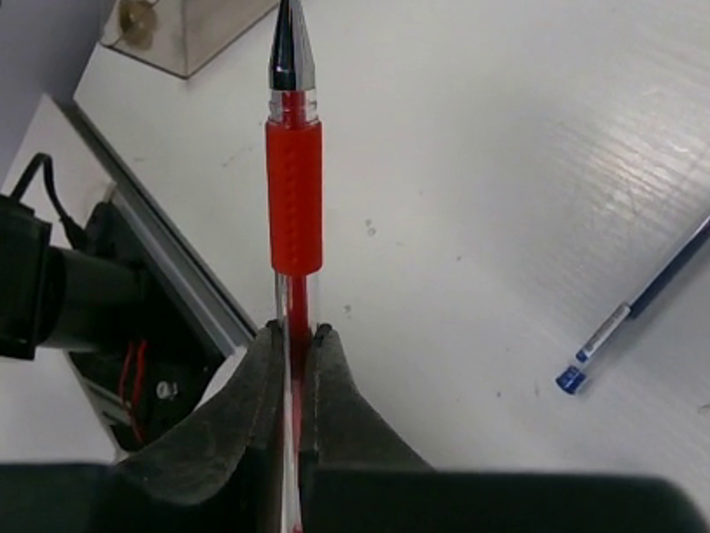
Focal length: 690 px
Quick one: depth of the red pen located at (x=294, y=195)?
123 millimetres
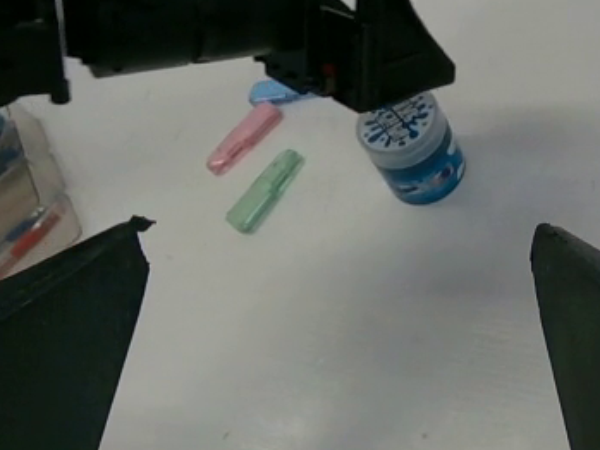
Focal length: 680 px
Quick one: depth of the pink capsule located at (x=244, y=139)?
631 millimetres
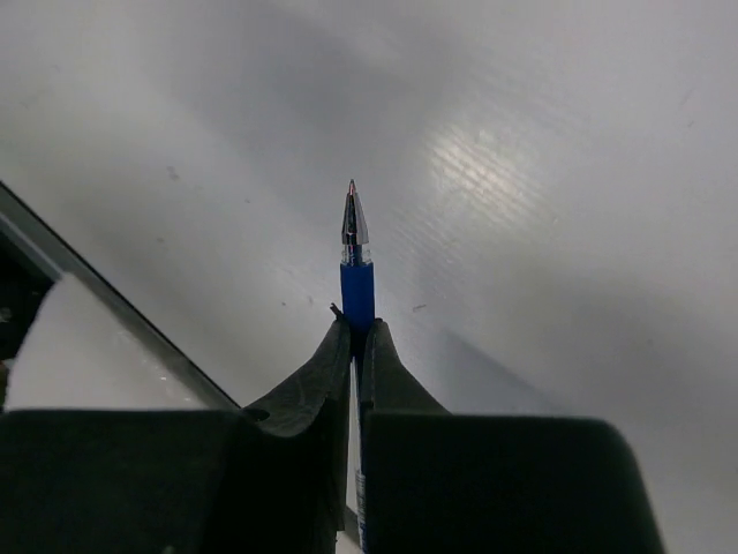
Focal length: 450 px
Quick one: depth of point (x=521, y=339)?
204 millimetres
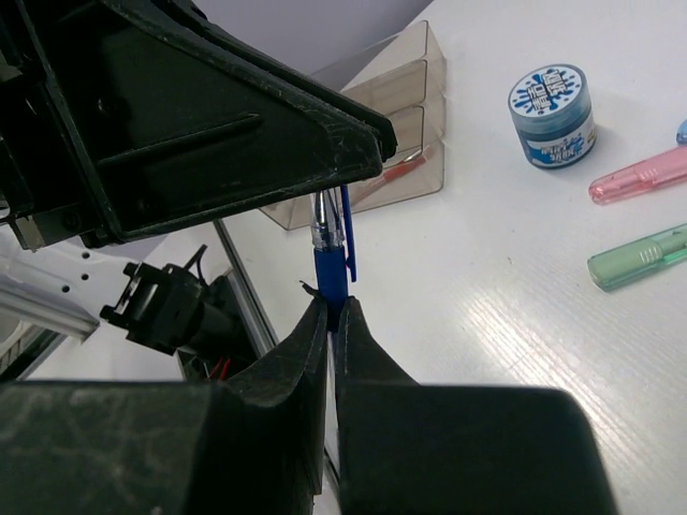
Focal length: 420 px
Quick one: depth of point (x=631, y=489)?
261 millimetres
